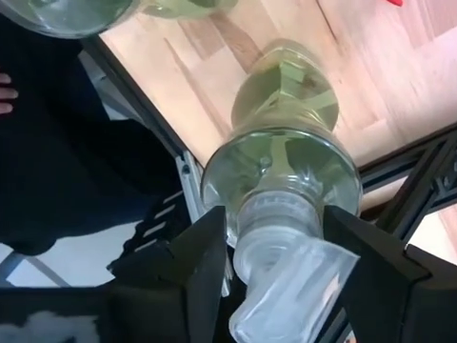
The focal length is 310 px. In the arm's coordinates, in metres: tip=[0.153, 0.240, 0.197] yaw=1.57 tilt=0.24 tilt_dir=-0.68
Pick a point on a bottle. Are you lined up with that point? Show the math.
Bottle: at (280, 172)
Where the gripper would land: (284, 223)
Error right in the image ≈ -0.004 m
Error up in the image ≈ 0.009 m
Image right, in the arm's axes = (cos(yaw), sin(yaw)) = (cos(1.57), sin(1.57)) = (0.001, 1.000)
Image up, in the arm's axes = (-sin(yaw), cos(yaw)) = (-1.000, 0.001)
Move = error right * image right + error up * image up = -0.004 * (0.001, 1.000) + 0.009 * (-1.000, 0.001) = (-0.009, -0.004) m
New position = tip + move = (0.153, 0.240) + (-0.009, -0.004) = (0.144, 0.236) m
Length of the move = sqrt((-0.009)^2 + (-0.004)^2) = 0.010 m
Lined up (within 0.02 m)? 0.010 < 0.02, so yes
